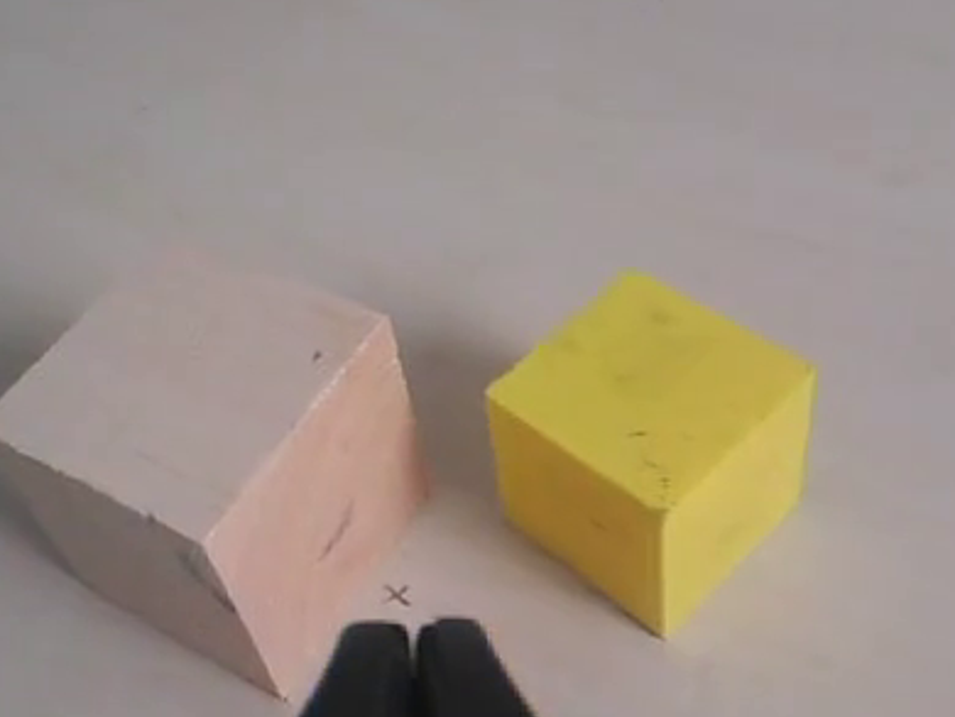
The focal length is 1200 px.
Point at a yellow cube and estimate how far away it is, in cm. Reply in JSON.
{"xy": [652, 436], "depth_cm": 30.1}
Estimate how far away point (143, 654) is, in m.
0.354
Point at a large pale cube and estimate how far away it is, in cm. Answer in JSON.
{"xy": [209, 461], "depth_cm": 29.3}
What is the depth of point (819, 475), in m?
0.365
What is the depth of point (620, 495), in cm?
29.5
